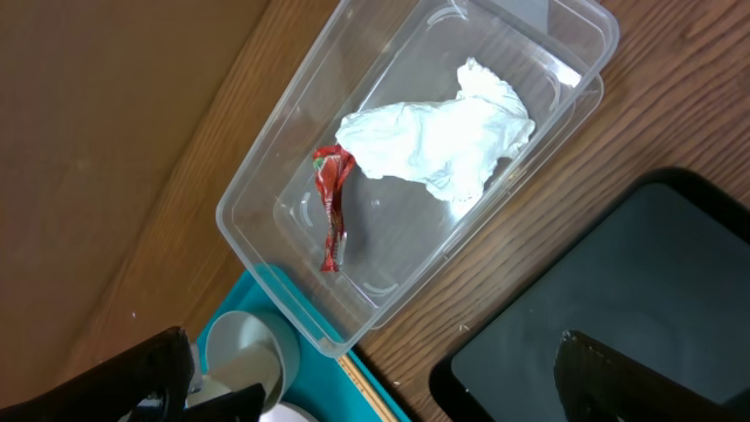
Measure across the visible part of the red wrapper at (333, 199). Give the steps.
True size ≈ 13.2 cm
Edge pixels: (333, 145), (333, 271)
Apparent size = 271 - 145 = 126 px
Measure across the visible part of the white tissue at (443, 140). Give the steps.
True size ≈ 15.6 cm
Edge pixels: (368, 176), (521, 105)
Apparent size = sqrt((521 - 368)^2 + (176 - 105)^2) = 169 px
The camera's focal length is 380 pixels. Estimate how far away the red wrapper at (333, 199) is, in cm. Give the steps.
Depth = focal length * true size / apparent size = 380 * 13.2 / 126 = 39.8 cm
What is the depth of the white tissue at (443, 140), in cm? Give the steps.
Depth = focal length * true size / apparent size = 380 * 15.6 / 169 = 35.1 cm
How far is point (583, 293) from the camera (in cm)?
32.1
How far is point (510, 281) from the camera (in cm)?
35.0
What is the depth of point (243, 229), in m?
0.376
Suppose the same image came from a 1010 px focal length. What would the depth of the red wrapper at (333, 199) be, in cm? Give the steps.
Depth = focal length * true size / apparent size = 1010 * 13.2 / 126 = 105.8 cm
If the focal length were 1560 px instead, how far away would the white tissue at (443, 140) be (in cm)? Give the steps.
Depth = focal length * true size / apparent size = 1560 * 15.6 / 169 = 144.0 cm
